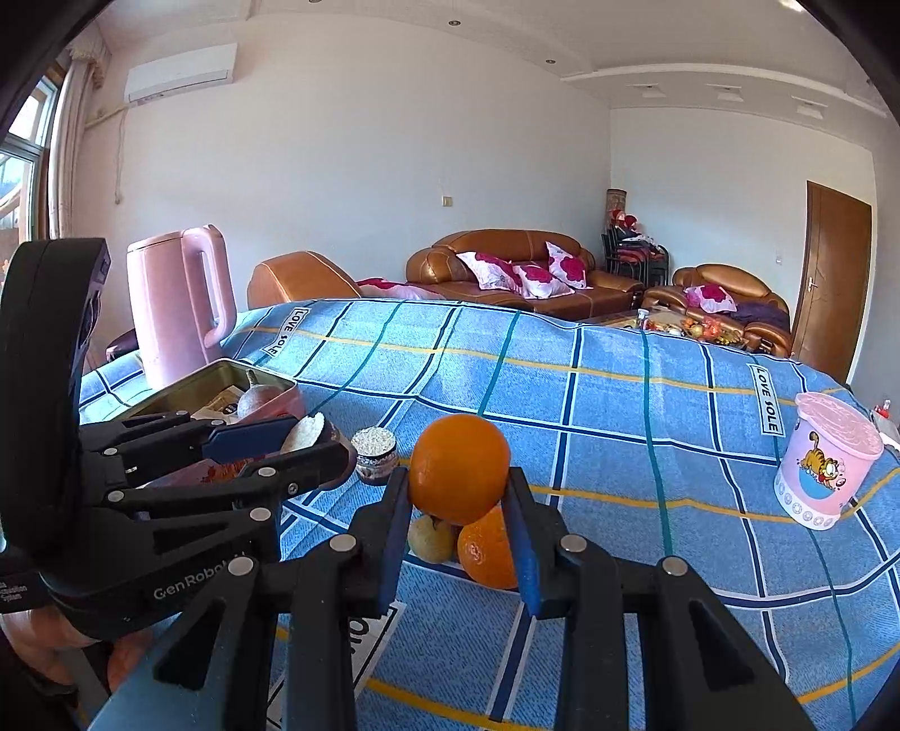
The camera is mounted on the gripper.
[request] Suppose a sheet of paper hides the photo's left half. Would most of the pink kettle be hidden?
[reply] Yes.
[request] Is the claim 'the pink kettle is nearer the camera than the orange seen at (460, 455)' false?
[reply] Yes.
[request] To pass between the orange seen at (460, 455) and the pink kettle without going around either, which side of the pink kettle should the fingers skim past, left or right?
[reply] Right.
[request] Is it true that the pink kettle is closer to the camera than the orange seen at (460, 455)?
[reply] No.
